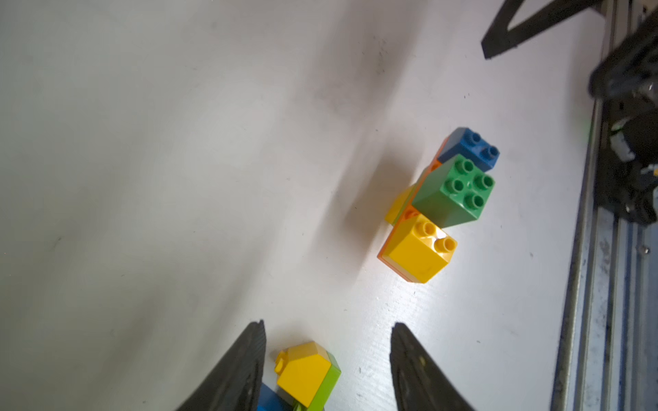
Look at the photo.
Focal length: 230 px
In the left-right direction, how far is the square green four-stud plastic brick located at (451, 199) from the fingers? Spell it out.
eight centimetres to the right
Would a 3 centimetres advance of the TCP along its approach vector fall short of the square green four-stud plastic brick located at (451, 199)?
yes
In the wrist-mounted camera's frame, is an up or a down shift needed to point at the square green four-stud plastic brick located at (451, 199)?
up
